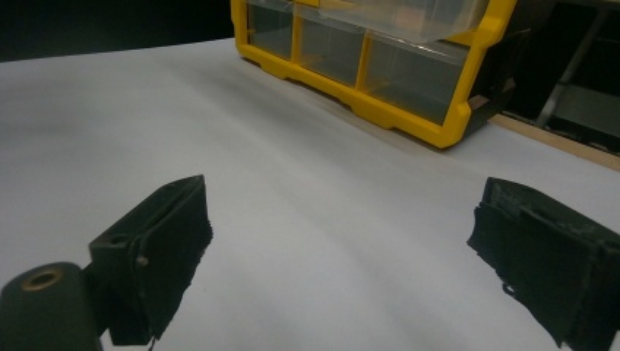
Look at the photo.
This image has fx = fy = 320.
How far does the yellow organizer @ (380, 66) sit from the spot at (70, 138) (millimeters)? 331 millimeters.
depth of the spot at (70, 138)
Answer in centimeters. 31.0 centimeters.
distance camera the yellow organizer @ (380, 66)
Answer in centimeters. 35.8 centimeters.
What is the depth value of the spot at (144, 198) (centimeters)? 25.0 centimeters.
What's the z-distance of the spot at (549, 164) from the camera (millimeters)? 335 millimeters.
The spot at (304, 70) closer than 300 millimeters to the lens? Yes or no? No.
